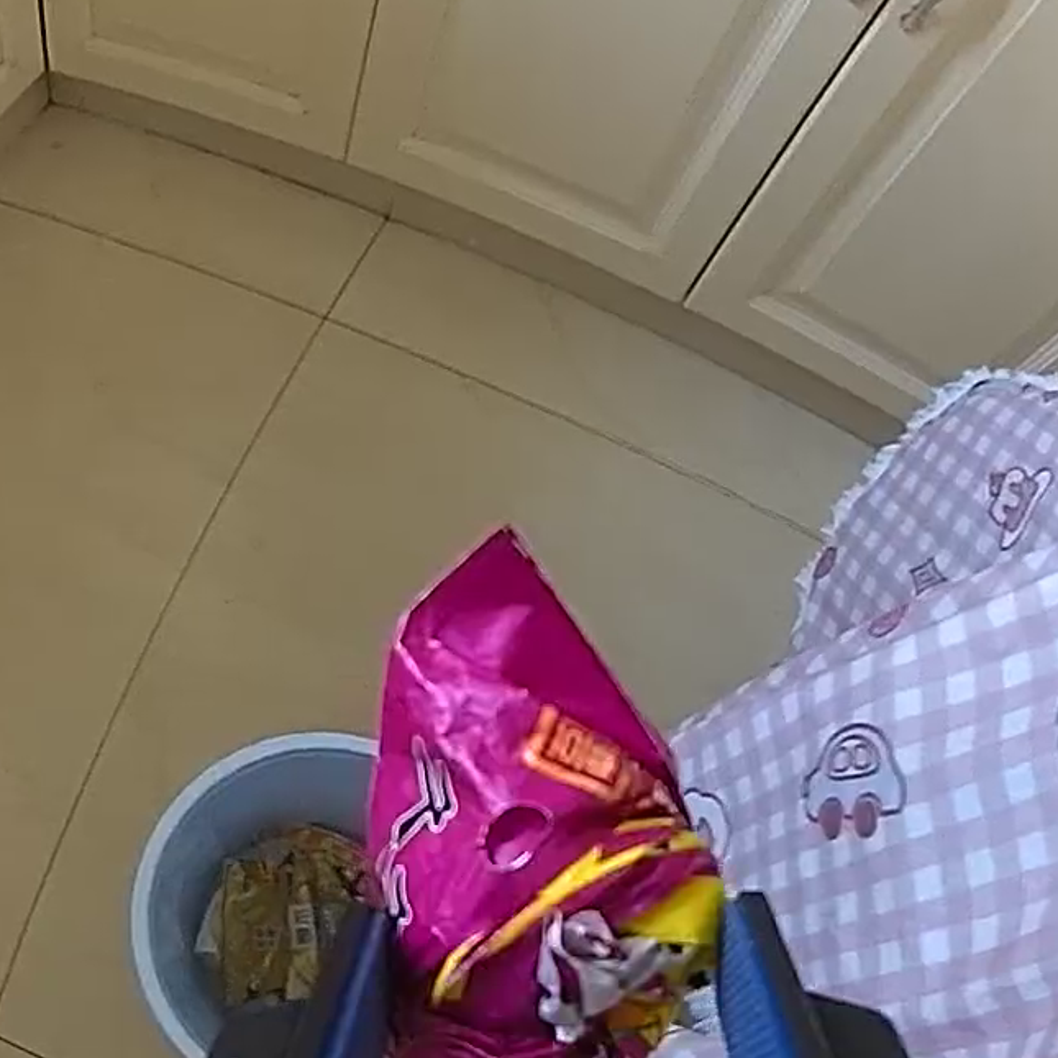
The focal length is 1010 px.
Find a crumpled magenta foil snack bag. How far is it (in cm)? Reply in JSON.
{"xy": [525, 876], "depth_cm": 11.1}
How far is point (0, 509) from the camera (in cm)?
86.8
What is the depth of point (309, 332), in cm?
101.2
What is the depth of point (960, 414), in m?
0.611
